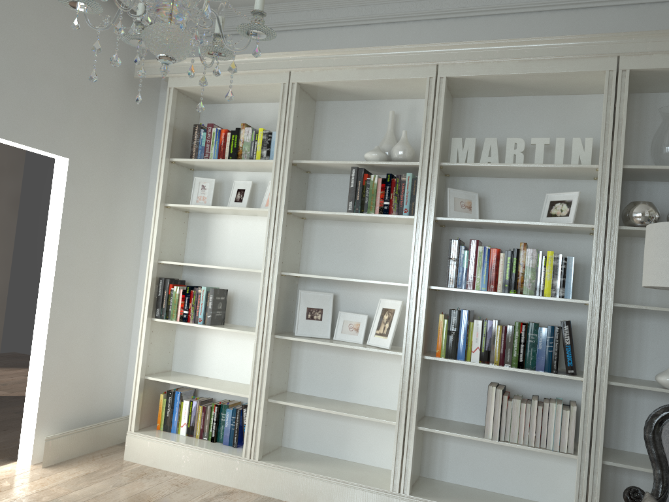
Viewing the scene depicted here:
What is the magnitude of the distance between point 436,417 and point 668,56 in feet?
7.90

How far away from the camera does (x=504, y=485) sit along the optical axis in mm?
3465

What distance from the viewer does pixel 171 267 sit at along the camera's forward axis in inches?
169

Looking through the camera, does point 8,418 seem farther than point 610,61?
Yes

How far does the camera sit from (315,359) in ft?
13.0

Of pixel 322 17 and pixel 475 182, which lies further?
pixel 322 17

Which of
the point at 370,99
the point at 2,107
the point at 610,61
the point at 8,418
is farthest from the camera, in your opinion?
the point at 8,418

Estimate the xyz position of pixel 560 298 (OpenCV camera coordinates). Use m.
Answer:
(1.22, 0.26, 3.14)

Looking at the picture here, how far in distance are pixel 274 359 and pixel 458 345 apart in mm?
1216

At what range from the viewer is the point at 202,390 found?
168 inches

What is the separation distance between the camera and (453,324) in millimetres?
3353

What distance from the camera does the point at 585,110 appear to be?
3484 millimetres

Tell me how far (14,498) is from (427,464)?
7.86 ft

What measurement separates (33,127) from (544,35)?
3.21 m

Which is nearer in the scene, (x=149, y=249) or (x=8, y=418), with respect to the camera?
(x=149, y=249)

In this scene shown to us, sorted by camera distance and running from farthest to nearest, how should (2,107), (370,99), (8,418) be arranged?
(8,418), (370,99), (2,107)

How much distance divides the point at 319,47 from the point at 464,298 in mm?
2060

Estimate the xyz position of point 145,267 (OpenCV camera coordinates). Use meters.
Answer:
(-1.48, 0.13, 4.54)

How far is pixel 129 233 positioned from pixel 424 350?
2.42 meters

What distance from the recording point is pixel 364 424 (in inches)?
150

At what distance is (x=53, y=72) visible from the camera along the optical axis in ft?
12.0

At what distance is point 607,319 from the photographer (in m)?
3.01

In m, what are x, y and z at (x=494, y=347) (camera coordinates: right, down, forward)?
(0.90, 0.54, 3.27)
